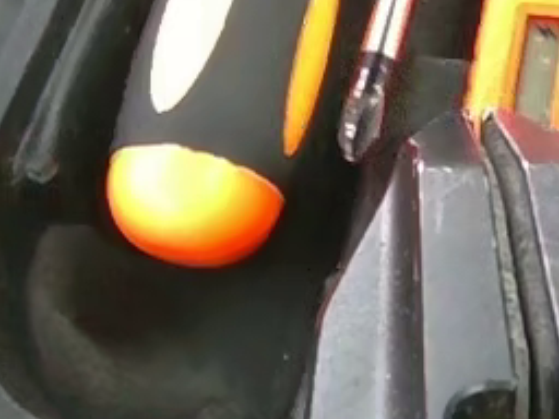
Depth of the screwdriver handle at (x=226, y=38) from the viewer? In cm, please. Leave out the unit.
10.8

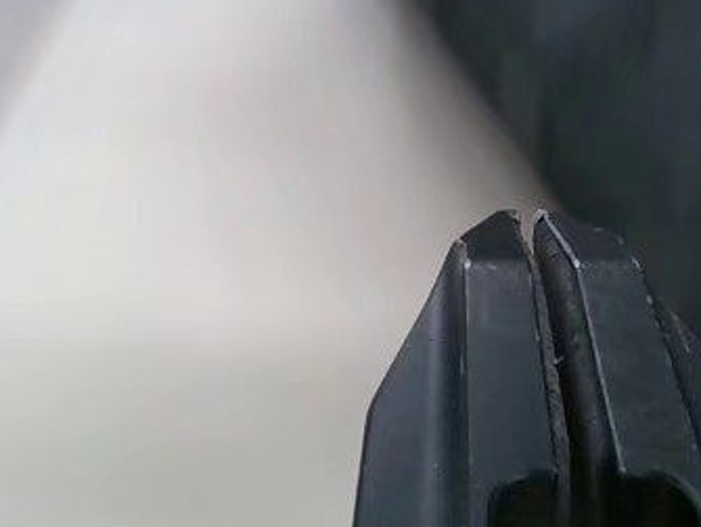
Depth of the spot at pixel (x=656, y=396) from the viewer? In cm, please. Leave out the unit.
6.2

